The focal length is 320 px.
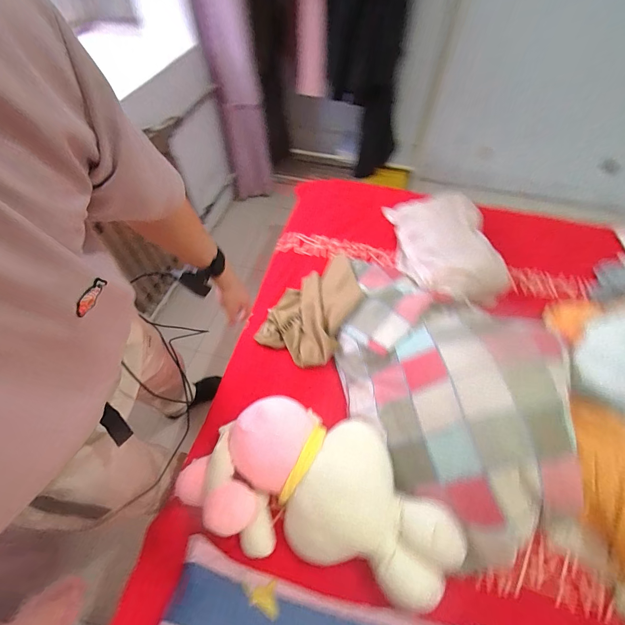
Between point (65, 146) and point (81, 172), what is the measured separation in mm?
25

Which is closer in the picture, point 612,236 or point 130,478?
point 130,478

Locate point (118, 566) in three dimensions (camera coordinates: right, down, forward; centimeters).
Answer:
(-67.5, 88.4, 109.5)

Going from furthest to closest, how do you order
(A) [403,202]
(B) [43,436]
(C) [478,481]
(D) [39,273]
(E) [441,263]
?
(A) [403,202]
(E) [441,263]
(C) [478,481]
(B) [43,436]
(D) [39,273]

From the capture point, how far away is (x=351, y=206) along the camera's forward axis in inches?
56.87

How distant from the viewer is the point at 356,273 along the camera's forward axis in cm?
117.2

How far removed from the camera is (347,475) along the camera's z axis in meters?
0.79

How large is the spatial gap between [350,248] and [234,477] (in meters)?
0.92

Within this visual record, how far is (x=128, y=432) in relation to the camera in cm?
56.1

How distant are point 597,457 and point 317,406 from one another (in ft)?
2.45

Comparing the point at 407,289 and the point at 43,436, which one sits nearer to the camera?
the point at 43,436

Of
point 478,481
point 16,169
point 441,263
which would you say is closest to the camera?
point 16,169

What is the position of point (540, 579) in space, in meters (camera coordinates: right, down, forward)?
(0.551, 0.647, 0.762)

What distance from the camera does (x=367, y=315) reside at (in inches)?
39.53

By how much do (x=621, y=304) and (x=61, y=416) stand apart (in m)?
1.56

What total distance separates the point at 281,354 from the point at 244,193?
4.539 ft

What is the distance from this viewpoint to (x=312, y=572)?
733mm

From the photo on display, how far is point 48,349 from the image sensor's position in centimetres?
25.5

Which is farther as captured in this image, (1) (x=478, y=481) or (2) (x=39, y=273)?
(1) (x=478, y=481)

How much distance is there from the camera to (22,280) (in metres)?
0.21

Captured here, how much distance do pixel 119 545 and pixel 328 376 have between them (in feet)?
3.20

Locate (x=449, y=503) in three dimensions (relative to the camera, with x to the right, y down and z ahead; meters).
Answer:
(0.308, 0.429, 0.709)

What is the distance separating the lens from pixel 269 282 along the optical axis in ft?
4.41
